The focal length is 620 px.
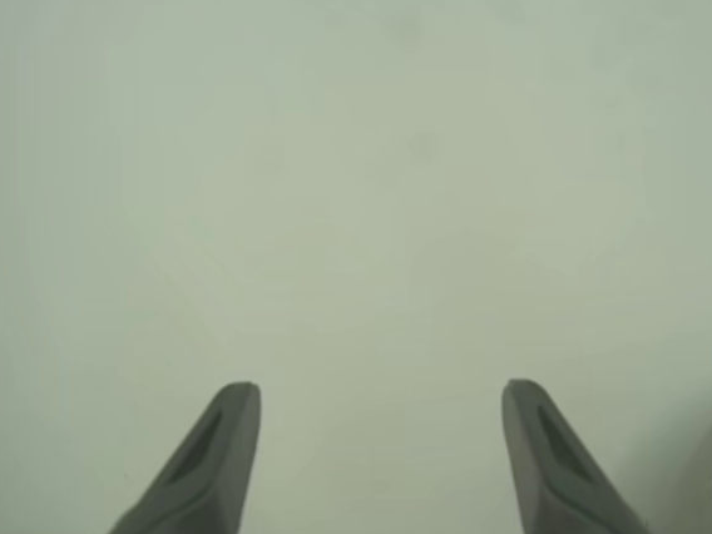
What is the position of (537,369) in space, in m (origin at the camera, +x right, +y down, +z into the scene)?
(0.143, 0.079, 0.469)

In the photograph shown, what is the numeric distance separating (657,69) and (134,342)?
1.472 feet

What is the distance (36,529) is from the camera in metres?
0.662

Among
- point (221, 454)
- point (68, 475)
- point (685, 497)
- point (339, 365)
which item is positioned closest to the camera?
point (221, 454)

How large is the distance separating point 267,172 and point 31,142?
0.606 ft

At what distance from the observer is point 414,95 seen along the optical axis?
426 mm

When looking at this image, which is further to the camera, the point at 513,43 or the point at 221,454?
the point at 513,43

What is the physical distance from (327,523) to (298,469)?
6.8 cm

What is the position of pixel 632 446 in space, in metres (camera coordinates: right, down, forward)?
(0.229, 0.146, 0.473)

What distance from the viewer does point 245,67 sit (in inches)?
17.60

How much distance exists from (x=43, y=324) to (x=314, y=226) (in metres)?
0.271

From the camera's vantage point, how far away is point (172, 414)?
0.567 m

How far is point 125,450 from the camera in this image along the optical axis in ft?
1.949

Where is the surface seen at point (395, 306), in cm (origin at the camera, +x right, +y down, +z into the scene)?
(3.2, 3.1, 48.0)

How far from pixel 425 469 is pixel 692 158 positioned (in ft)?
1.055

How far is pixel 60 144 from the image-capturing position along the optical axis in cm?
49.9

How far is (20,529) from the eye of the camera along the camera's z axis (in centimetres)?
66.8

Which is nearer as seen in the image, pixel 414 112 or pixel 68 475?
pixel 414 112

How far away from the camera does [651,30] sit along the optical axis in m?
0.379

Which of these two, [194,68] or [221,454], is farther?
[194,68]

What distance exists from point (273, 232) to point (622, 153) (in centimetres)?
25.2

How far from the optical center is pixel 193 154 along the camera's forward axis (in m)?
0.478

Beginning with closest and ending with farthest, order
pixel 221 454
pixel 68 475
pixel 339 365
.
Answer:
pixel 221 454
pixel 339 365
pixel 68 475
